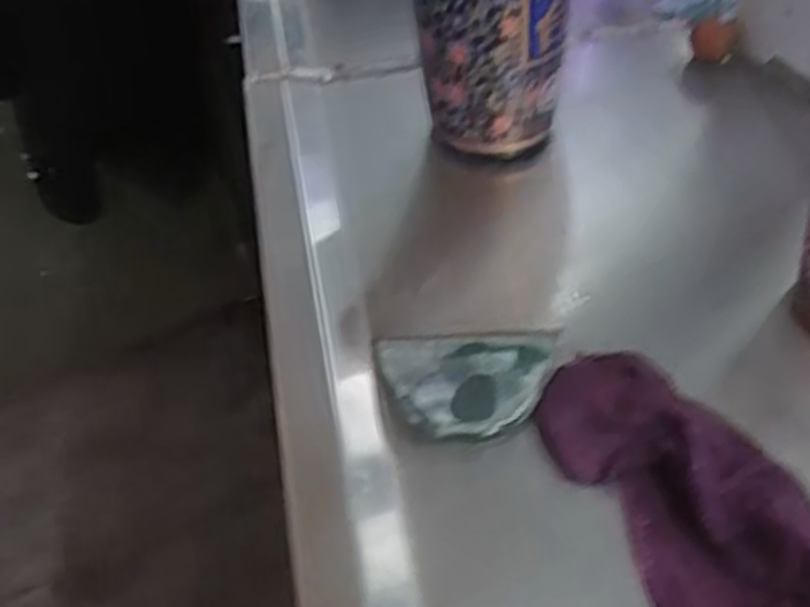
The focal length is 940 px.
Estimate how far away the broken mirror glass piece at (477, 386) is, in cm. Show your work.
Endpoints: (378, 375), (557, 365)
Actual size ≈ 7.9 cm
Apparent size = sqrt((557 - 378)^2 + (375 - 365)^2) = 179 px
Depth = focal length * actual size / apparent size = 940 * 7.9 / 179 = 41.5 cm
